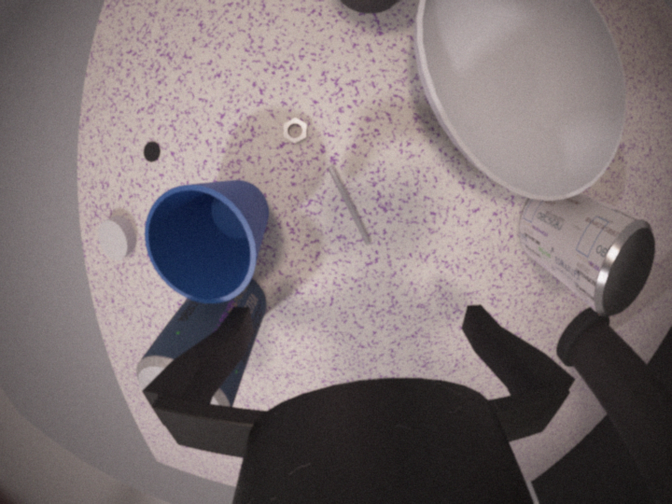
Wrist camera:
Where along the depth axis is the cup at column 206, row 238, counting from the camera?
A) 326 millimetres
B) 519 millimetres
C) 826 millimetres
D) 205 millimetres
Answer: D
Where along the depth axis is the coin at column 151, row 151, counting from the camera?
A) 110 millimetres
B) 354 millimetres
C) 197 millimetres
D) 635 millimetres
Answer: C
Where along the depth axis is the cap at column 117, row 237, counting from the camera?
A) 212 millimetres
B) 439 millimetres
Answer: A
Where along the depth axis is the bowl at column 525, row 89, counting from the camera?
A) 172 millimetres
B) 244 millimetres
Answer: A
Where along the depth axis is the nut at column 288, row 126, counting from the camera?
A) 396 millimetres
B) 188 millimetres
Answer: B
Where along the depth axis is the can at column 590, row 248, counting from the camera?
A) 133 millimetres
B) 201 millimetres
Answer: A
